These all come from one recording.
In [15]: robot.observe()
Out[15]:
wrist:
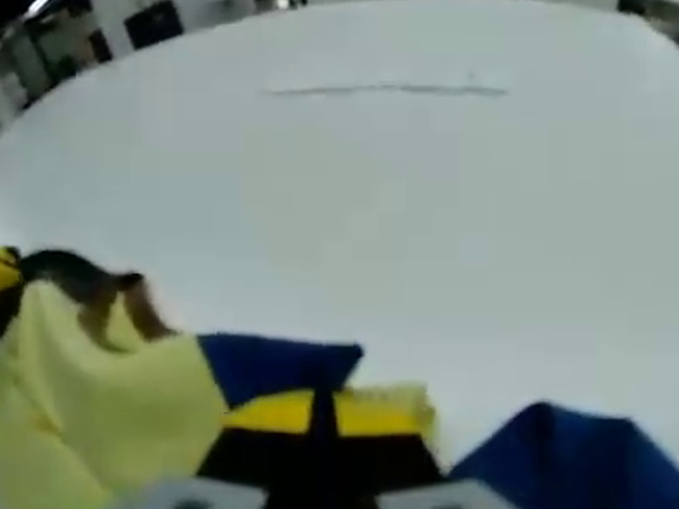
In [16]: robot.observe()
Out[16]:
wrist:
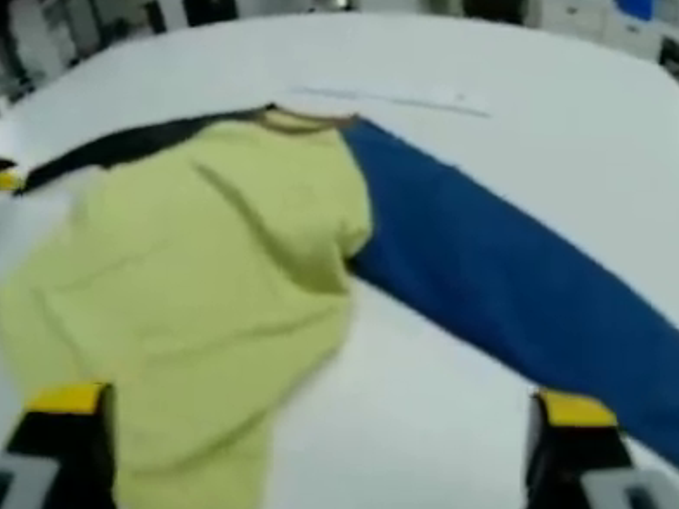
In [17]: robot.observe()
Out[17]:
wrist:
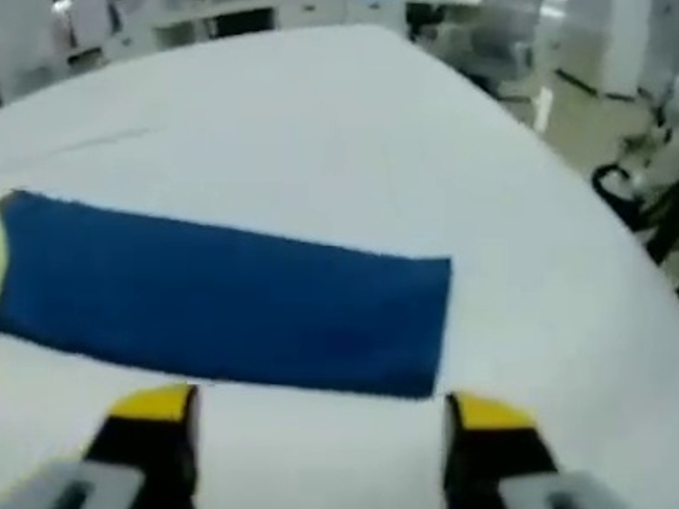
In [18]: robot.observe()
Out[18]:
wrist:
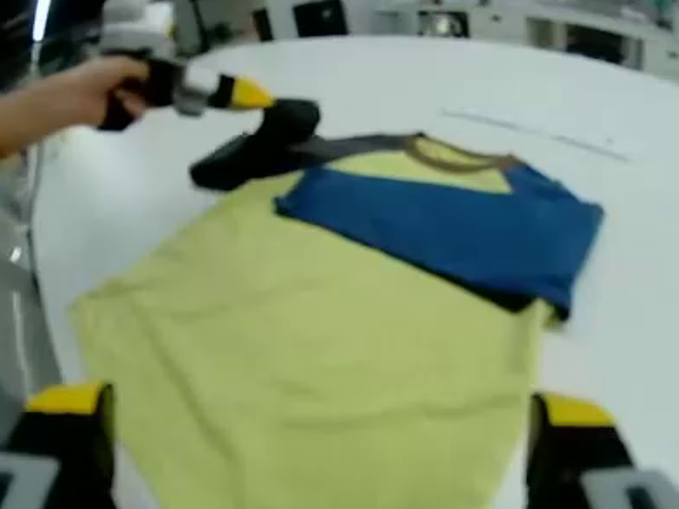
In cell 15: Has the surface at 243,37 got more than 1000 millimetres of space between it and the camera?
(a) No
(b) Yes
a

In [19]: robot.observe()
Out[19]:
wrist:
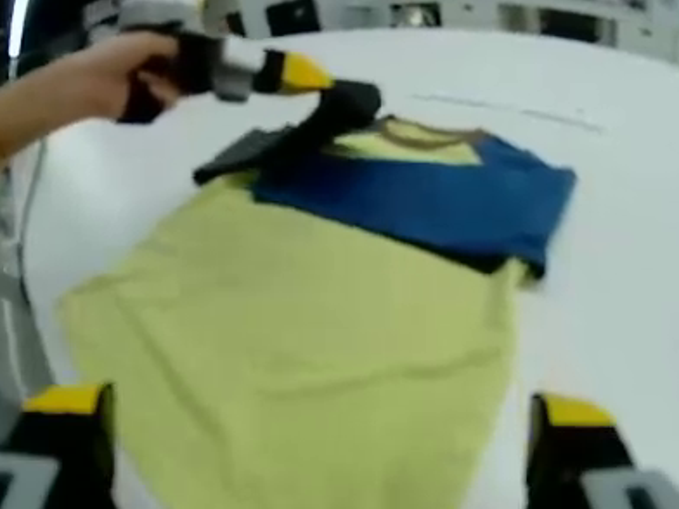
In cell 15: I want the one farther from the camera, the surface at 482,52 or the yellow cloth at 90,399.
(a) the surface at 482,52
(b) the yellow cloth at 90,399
a

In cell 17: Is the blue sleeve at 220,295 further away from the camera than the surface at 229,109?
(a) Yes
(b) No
b

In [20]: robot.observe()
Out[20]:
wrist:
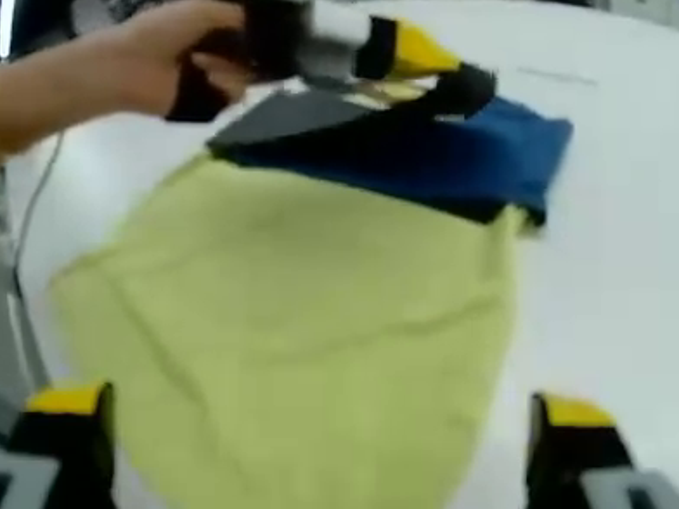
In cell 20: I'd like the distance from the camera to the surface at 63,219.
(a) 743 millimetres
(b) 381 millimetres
b

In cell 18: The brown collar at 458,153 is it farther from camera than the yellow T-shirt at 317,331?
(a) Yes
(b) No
a

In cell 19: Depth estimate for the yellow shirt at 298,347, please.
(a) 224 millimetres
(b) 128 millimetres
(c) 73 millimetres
a

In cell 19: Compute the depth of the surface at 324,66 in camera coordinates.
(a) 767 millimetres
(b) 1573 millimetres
a

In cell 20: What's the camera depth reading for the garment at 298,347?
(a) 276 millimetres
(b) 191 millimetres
b

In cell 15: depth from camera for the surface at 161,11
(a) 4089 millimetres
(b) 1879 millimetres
b

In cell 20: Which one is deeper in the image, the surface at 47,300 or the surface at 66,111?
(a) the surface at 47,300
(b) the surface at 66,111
a

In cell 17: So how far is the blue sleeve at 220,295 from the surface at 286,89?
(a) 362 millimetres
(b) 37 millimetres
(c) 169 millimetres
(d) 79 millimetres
a

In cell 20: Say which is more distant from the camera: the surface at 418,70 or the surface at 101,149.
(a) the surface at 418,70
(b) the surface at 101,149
b

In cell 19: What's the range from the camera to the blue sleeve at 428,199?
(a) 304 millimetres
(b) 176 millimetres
a

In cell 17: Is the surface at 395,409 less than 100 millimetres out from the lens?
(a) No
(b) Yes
a

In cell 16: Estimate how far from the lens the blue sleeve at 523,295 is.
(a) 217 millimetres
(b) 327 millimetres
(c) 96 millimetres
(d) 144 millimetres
a

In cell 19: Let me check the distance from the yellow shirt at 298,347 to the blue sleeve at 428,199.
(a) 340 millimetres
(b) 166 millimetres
b

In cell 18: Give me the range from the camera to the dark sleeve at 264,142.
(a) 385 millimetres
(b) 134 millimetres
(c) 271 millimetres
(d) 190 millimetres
a

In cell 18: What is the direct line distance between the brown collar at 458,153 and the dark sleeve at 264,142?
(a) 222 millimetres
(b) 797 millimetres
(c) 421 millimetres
a

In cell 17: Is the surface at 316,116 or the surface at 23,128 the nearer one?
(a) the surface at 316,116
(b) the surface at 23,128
a

